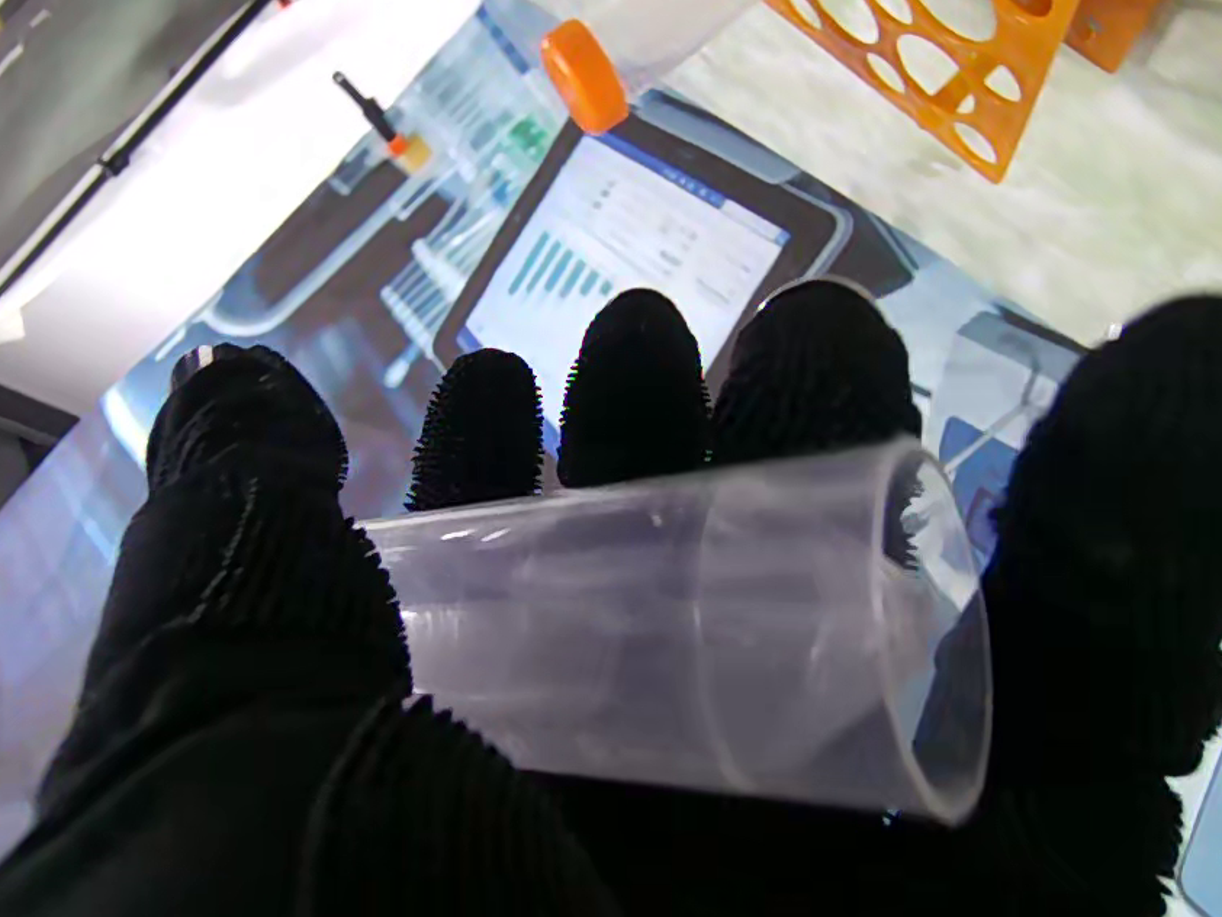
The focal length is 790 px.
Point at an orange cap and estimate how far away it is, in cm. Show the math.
Pixel: (582, 71)
Edges: (556, 28), (613, 127)
Size in pixels = sqrt((613 - 556)^2 + (127 - 28)^2) = 114 px
Actual size ≈ 3.4 cm
Distance = focal length * actual size / size in pixels = 790 * 3.4 / 114 = 23.6 cm
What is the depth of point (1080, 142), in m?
0.30
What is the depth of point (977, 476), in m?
0.58
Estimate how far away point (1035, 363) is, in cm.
58.2
